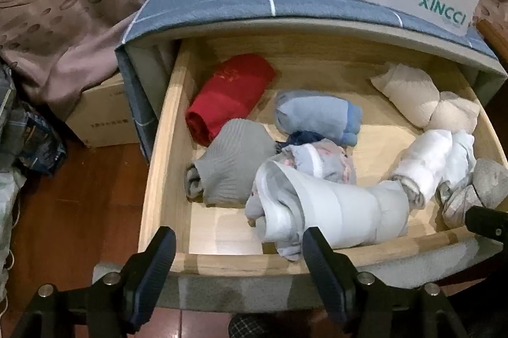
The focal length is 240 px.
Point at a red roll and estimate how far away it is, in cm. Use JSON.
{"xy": [230, 95], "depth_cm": 24.9}
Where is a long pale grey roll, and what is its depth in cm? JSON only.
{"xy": [336, 211], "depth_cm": 12.8}
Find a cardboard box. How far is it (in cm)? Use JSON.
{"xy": [103, 117], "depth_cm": 55.7}
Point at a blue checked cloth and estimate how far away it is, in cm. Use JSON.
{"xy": [202, 6], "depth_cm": 17.0}
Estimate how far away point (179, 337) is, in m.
0.43
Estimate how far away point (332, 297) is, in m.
0.07
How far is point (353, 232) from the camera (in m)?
0.13
